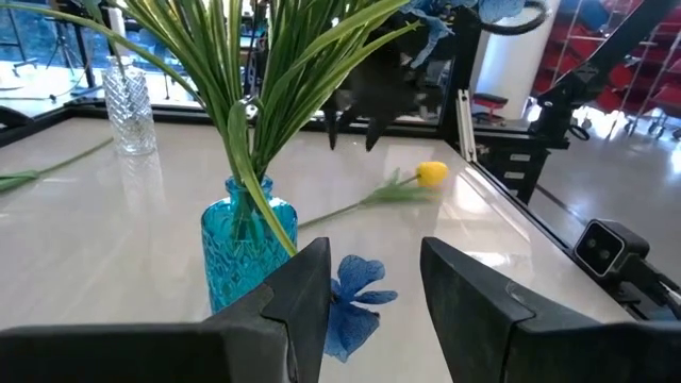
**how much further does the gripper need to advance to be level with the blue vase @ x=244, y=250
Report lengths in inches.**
4.0

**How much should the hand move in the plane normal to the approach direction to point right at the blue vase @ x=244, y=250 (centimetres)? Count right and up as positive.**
[-7.5, -5.5]

